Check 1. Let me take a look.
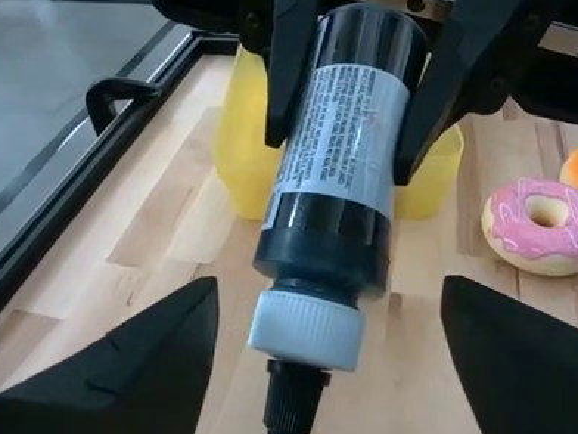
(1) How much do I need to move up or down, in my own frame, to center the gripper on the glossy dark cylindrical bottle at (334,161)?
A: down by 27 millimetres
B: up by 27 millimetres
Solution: B
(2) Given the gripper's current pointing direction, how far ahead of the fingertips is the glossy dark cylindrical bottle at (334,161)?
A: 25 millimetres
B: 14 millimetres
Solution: B
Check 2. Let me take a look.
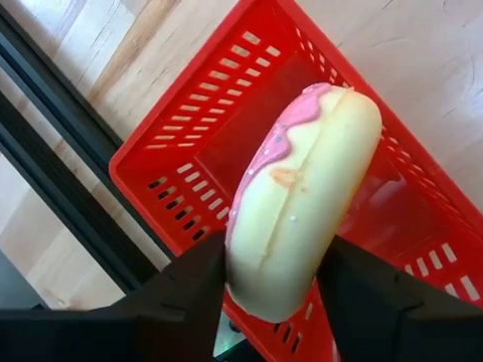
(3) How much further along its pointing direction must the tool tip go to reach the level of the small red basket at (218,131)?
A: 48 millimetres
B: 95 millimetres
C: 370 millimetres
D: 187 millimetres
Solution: B
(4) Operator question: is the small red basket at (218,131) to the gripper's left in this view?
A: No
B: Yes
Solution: B
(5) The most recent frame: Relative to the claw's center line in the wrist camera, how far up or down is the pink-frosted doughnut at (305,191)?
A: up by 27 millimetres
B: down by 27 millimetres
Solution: A
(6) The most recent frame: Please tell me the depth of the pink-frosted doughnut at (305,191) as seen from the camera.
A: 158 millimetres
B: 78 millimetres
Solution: B
